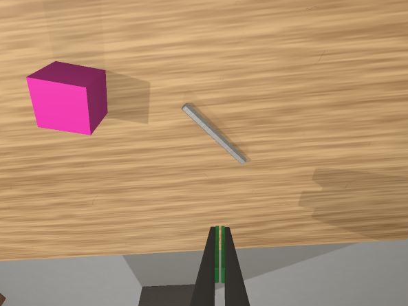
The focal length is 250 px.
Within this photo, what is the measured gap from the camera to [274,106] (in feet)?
0.518

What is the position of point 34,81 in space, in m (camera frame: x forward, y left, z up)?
(0.122, 0.083, 0.035)

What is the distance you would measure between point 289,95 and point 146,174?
117mm

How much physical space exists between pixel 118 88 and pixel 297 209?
0.561ft

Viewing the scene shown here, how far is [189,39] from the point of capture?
0.136m

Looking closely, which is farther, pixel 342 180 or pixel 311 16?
pixel 342 180

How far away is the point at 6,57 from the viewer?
0.144 m

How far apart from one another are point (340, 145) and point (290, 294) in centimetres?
194.9

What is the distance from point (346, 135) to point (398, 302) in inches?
93.87

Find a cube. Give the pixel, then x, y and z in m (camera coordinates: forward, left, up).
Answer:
(68,97), at (0.127, 0.068, 0.028)

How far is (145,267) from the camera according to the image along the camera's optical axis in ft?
5.200

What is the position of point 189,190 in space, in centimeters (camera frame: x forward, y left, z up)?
(20.2, 1.2, -3.1)

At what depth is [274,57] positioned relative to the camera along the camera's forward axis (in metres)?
0.140

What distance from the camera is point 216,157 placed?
7.16 inches

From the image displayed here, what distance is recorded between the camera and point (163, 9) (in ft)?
0.420

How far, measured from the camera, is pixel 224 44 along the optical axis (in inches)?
5.39

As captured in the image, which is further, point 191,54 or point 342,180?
point 342,180
